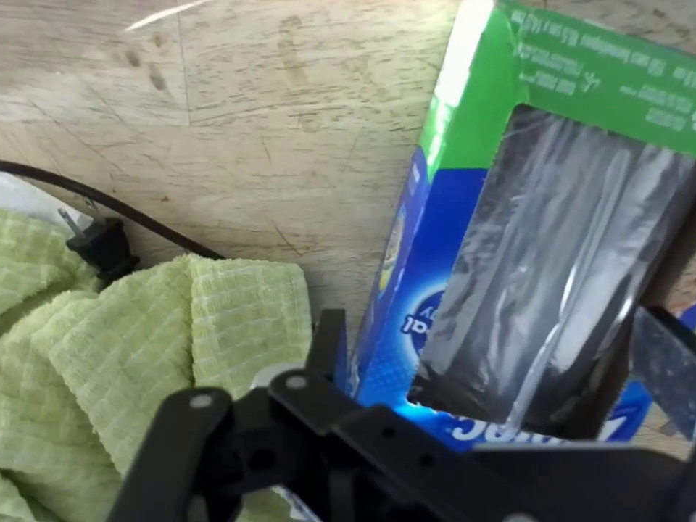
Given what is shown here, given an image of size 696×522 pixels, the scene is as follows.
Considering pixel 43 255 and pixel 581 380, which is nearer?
pixel 581 380

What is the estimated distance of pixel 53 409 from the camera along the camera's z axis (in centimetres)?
25.8

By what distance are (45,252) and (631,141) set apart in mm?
281

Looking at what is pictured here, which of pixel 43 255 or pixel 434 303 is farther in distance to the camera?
pixel 43 255

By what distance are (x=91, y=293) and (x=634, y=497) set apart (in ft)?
0.832

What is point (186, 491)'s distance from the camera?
0.283 feet

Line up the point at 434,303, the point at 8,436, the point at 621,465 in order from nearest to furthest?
1. the point at 621,465
2. the point at 434,303
3. the point at 8,436

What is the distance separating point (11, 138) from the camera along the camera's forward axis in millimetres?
283

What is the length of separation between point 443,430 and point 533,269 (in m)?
0.084

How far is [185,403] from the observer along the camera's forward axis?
108 mm

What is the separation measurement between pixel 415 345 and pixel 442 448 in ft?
0.415

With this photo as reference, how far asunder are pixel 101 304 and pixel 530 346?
202 mm

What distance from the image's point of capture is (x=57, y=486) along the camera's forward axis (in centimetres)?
26.4

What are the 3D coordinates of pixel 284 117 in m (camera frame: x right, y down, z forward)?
(-0.031, -0.071, 0.268)

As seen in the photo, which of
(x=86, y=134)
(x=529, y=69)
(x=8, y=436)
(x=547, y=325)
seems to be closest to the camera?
(x=529, y=69)

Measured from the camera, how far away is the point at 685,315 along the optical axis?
202 millimetres

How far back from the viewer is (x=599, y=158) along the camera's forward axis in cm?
19.3

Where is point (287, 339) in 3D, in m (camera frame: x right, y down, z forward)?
(-0.032, 0.042, 0.289)

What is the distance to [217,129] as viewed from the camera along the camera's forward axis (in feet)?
0.895

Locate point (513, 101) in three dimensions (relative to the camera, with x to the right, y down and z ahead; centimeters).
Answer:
(5.6, -5.4, 17.5)

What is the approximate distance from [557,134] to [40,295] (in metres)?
0.256

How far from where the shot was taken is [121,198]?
290 mm

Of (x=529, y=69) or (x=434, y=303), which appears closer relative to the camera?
(x=529, y=69)
